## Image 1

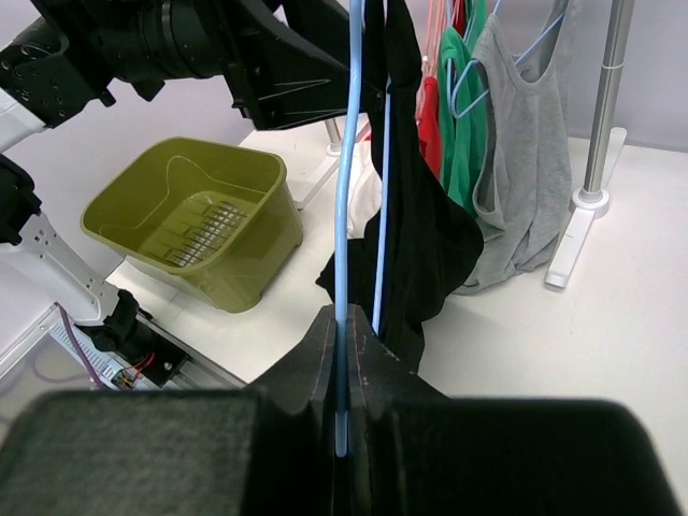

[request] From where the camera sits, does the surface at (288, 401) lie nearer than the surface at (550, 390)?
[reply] yes
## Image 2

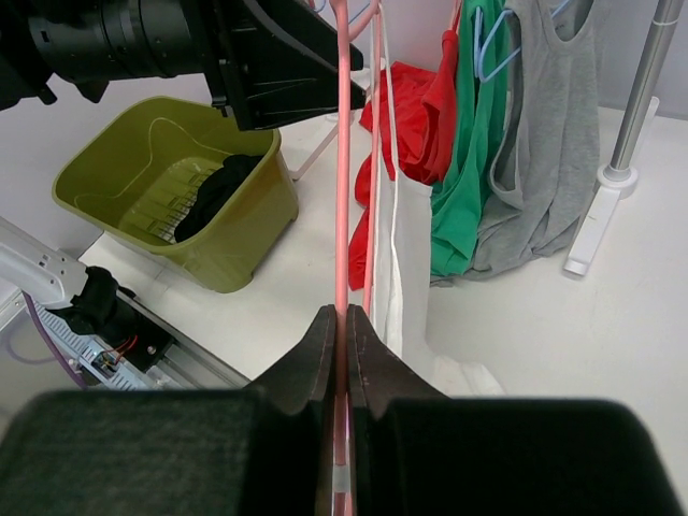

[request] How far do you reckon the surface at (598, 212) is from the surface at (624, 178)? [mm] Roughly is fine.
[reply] 67
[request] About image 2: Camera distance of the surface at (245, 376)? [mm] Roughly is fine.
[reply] 614
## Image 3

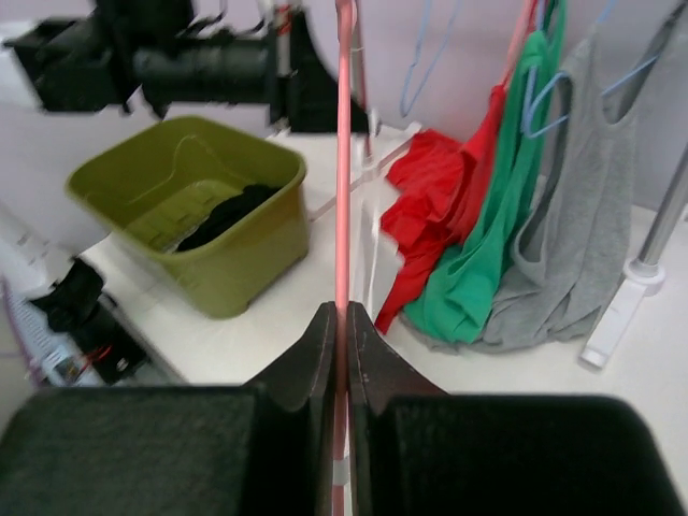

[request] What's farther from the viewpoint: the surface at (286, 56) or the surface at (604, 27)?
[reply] surface at (604, 27)
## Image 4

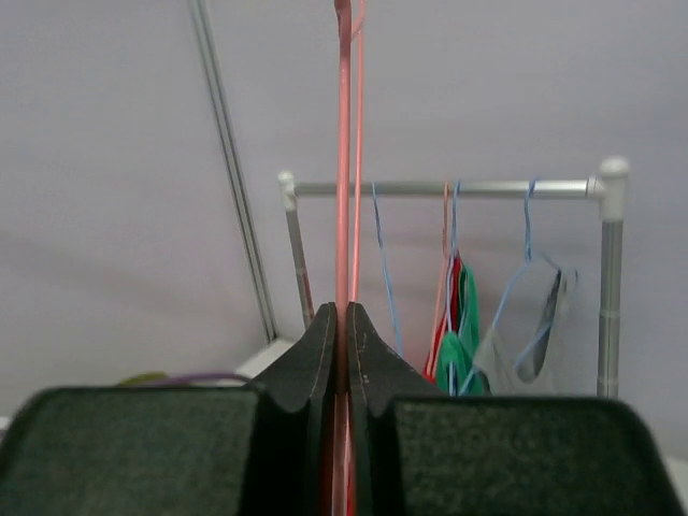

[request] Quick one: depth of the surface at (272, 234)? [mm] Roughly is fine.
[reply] 1116
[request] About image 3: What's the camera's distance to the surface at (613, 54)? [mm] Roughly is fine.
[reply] 644
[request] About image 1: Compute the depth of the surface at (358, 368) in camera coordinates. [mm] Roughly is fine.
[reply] 89
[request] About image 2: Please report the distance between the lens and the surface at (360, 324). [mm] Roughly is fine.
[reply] 119
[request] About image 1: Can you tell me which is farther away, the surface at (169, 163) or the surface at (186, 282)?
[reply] surface at (169, 163)
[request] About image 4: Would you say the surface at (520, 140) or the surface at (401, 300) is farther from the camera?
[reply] surface at (401, 300)
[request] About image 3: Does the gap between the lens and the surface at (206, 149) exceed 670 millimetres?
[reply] yes
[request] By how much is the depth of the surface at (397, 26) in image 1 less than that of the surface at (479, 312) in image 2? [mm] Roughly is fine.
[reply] 350
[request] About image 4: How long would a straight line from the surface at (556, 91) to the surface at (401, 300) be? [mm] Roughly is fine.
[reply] 502
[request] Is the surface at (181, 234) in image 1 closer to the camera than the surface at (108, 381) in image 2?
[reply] no
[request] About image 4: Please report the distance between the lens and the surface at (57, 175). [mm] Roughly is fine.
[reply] 773
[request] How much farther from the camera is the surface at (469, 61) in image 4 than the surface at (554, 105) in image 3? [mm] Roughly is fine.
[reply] 289
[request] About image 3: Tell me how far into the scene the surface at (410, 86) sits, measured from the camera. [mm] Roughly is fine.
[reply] 936
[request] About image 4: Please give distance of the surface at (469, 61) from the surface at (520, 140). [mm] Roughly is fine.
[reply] 155
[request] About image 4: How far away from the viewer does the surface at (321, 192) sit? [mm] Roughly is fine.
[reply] 669
